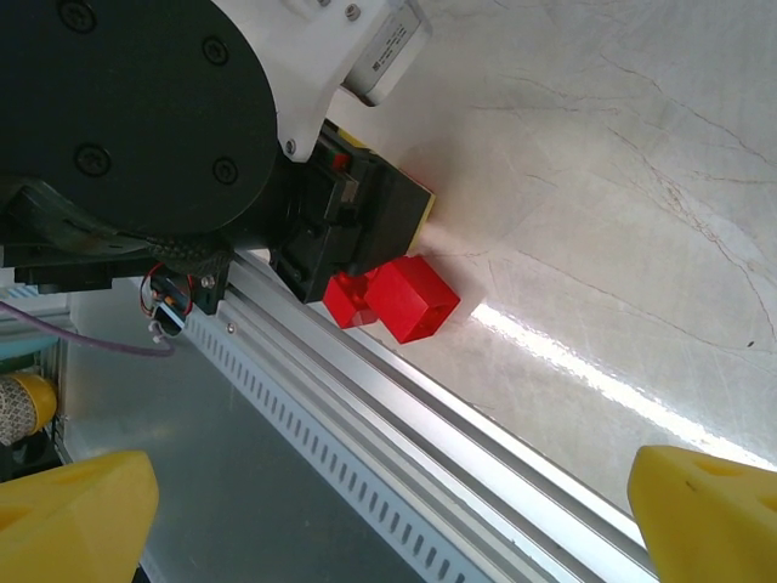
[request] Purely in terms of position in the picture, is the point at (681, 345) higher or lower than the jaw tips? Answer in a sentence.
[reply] The point at (681, 345) is higher in the picture.
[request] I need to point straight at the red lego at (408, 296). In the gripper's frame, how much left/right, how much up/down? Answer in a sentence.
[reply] It's 1.2 centimetres right and 4.6 centimetres down in the gripper's frame.
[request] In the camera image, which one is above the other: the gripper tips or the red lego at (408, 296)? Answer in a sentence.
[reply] The red lego at (408, 296) appears above the gripper tips in the camera image.
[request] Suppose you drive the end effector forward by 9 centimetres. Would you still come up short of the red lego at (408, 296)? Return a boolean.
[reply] True
